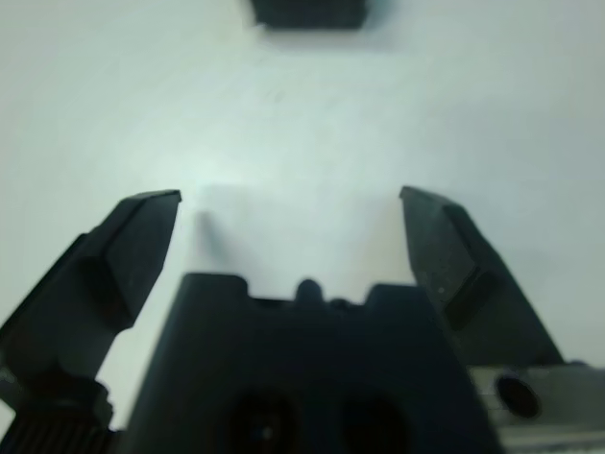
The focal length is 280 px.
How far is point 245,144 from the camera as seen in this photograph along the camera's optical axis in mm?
143

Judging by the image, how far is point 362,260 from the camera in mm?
136

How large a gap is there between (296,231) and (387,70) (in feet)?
0.320

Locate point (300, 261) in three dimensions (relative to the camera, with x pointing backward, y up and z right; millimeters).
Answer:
(-135, -17, -1)

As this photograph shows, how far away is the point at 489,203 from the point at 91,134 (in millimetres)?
205

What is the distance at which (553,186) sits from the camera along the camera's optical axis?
0.143 metres

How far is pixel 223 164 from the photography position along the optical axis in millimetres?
141

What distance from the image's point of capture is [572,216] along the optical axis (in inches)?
5.57

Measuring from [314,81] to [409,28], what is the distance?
0.194ft

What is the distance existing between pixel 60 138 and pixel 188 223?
0.276ft

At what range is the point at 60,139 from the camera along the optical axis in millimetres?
142

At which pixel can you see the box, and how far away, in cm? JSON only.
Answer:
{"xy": [308, 10], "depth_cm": 12.2}

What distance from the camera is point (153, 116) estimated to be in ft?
0.474

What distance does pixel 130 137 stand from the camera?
14.3cm

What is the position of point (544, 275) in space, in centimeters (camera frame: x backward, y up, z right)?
(-13.7, -2.3, 11.5)
